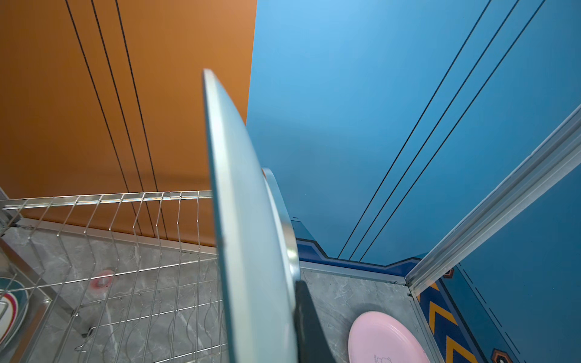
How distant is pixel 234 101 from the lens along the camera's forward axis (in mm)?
375

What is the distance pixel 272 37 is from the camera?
317 millimetres

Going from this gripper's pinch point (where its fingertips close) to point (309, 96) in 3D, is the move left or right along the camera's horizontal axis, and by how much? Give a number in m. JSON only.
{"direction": "right", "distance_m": 0.048}

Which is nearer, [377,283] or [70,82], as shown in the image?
[70,82]

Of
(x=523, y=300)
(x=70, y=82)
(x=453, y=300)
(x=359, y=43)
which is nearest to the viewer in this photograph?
(x=359, y=43)

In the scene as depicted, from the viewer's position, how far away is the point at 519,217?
443mm

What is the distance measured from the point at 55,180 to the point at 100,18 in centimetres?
40.6

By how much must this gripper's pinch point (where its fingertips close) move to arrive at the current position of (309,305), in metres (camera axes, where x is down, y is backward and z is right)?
(-0.005, 0.018, 0.011)

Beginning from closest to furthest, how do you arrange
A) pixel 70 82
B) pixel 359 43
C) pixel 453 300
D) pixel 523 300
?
1. pixel 359 43
2. pixel 70 82
3. pixel 523 300
4. pixel 453 300

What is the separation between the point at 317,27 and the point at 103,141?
0.469 metres

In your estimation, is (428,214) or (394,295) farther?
(394,295)

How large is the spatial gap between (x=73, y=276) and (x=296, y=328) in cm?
66.2

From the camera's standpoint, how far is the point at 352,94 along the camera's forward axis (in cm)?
36.2

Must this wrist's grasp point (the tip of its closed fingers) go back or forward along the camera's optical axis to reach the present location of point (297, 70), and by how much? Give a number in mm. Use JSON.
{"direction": "forward", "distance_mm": 248}

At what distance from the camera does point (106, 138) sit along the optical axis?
1.401 ft

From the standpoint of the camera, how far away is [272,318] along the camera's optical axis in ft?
0.207

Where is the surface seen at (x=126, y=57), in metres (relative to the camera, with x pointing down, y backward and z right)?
(-0.184, -0.339, -0.261)

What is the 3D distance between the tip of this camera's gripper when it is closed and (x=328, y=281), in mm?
567

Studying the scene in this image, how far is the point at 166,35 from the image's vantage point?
1.048ft

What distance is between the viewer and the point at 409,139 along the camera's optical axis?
0.407 m

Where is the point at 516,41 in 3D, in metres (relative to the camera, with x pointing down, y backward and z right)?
(-0.190, -0.310, 0.355)

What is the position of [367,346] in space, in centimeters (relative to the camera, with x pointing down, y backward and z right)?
(38.0, -48.4, 20.0)

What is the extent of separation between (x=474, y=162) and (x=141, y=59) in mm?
667

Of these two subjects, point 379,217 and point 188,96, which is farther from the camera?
point 379,217

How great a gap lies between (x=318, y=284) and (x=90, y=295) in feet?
1.789

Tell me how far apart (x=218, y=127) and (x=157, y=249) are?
2.028ft

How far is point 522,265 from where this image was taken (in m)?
0.427
